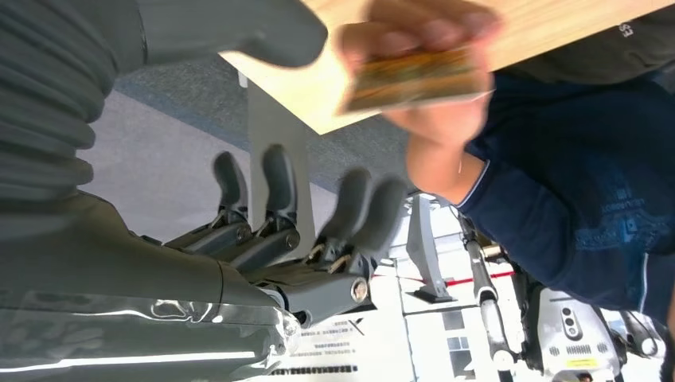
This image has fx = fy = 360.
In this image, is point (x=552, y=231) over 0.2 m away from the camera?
Yes.

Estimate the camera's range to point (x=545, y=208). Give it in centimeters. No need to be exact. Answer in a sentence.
The camera sees point (x=545, y=208) at a depth of 48 cm.

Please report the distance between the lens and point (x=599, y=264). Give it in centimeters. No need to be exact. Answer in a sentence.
Point (x=599, y=264) is at a depth of 46 cm.

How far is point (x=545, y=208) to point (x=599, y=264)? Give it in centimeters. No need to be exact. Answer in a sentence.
Going straight from point (x=545, y=208) to point (x=599, y=264) covers 10 cm.

